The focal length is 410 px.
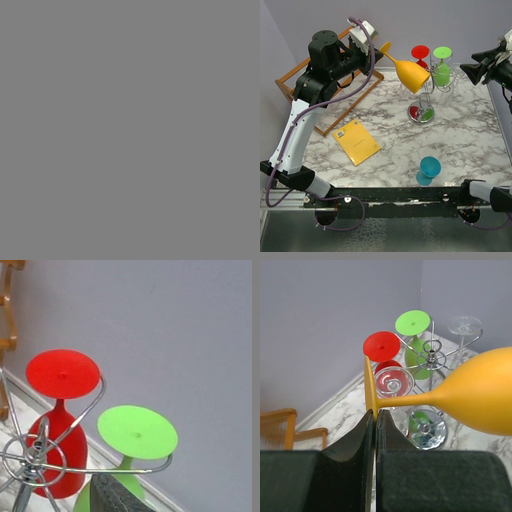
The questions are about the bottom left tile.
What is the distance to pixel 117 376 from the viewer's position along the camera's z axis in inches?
28.85

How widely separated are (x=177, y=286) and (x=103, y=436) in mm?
313

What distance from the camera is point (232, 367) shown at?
0.621 metres

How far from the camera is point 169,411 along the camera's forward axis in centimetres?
70.7

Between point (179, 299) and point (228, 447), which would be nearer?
point (179, 299)

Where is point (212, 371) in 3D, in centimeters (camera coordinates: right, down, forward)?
(12.3, -2.0, 64.0)

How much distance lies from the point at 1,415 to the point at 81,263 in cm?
30.7

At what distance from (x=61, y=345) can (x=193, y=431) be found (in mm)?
282

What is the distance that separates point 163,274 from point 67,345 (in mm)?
230

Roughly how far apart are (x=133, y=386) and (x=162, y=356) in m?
0.082

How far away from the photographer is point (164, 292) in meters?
0.625

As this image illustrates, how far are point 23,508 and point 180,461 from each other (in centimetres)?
42.7

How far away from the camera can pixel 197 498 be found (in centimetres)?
75.8

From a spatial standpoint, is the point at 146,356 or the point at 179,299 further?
the point at 146,356

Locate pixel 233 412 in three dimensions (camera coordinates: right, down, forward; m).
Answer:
(0.157, 0.040, 0.650)

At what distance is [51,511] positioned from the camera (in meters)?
0.672

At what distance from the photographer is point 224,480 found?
0.711 metres

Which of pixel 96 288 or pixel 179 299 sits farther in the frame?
pixel 96 288

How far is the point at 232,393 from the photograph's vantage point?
0.638m

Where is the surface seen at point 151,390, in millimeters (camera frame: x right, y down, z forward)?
(40, 8, 709)

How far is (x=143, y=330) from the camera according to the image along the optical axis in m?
0.668
